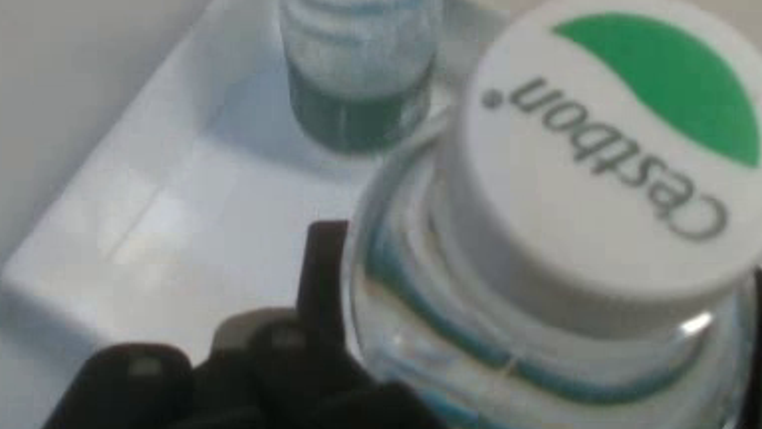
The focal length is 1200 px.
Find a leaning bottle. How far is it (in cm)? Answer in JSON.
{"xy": [356, 22], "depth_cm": 42.2}
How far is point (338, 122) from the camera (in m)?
0.483
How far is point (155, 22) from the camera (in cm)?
59.5
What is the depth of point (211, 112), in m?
0.559
